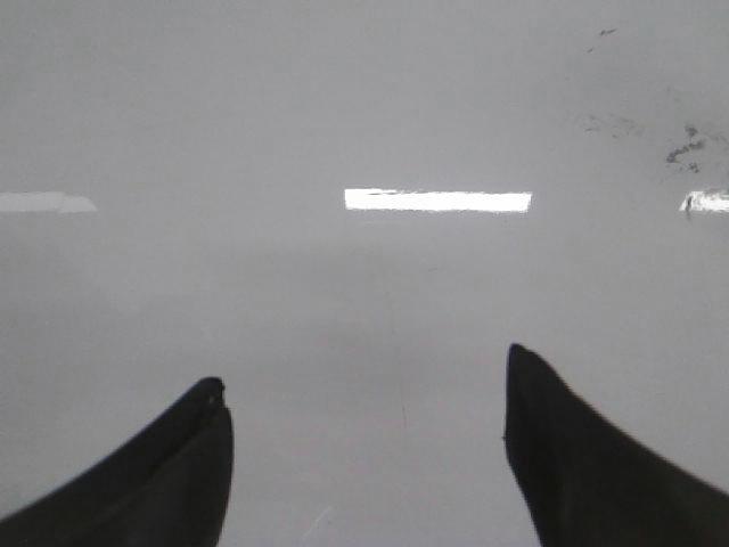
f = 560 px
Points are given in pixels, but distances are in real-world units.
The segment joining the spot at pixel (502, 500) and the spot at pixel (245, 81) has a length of 32 centimetres.
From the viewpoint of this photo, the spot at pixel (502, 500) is 37 centimetres away.
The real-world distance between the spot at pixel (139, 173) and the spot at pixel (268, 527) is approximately 25 centimetres.
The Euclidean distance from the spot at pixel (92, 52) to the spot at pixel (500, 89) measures 26 centimetres.
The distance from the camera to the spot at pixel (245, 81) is 36 centimetres.
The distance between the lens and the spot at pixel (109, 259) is 37 centimetres.
